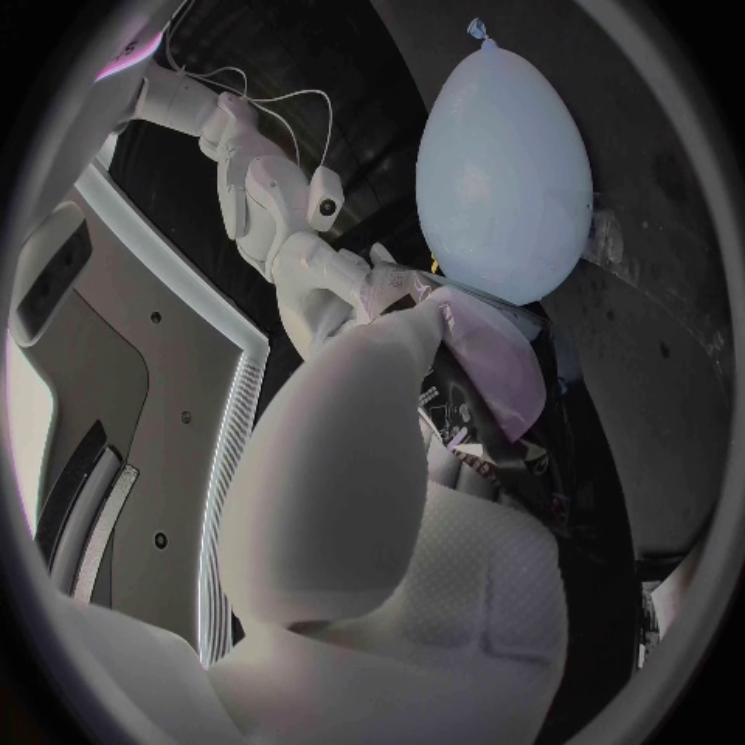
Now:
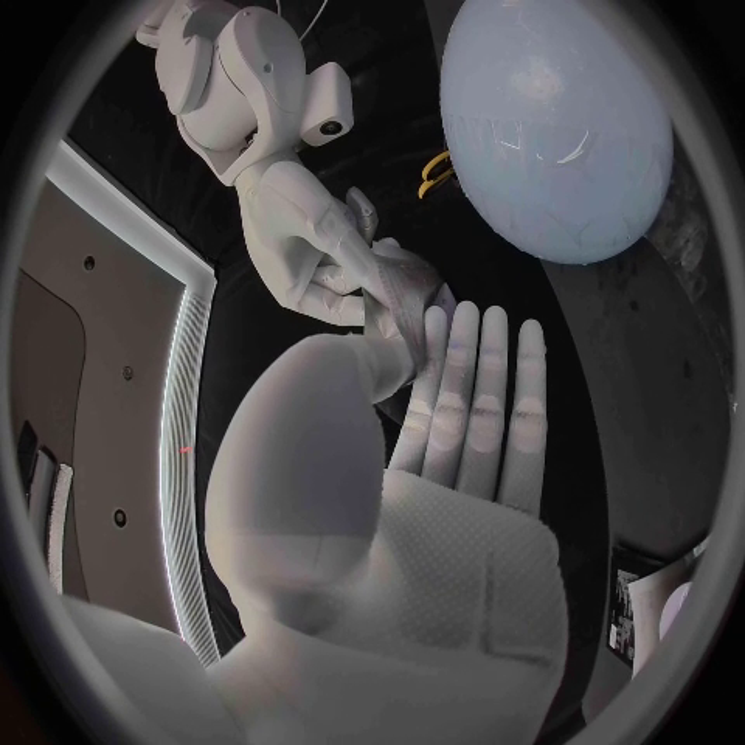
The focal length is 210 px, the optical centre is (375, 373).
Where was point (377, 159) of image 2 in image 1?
[407, 236]
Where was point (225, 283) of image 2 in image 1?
[277, 350]
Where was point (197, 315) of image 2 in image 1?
[252, 377]
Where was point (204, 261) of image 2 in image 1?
[259, 330]
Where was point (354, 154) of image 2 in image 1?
[387, 234]
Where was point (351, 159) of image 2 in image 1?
[385, 238]
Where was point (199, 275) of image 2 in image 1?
[254, 342]
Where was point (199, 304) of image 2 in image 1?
[254, 369]
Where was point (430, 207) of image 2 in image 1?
hidden
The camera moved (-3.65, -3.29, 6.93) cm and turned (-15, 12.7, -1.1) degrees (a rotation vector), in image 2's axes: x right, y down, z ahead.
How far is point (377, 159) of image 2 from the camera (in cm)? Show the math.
Same point in image 1: (407, 236)
Lens distortion: too large to triangulate
Depth by eye ~ 83.7 cm
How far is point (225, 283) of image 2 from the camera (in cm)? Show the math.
Same point in image 1: (277, 350)
Lens distortion: too large to triangulate
Depth by eye ~ 128.6 cm
